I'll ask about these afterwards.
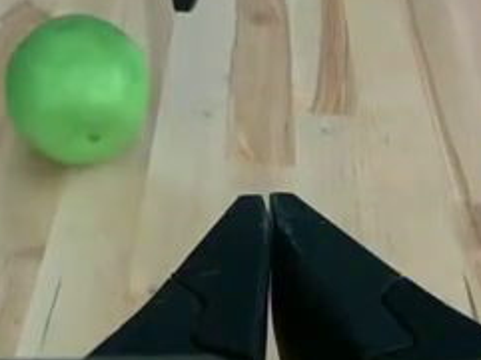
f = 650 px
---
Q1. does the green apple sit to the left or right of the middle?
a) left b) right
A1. a)

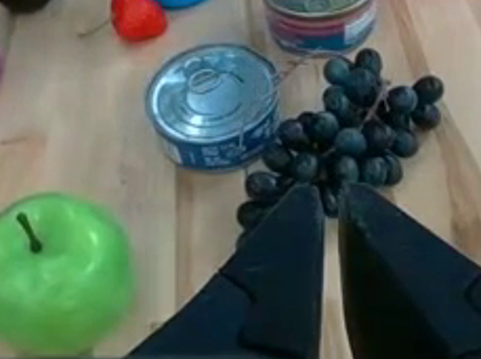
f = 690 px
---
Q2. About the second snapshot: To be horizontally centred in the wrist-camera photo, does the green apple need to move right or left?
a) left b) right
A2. b)

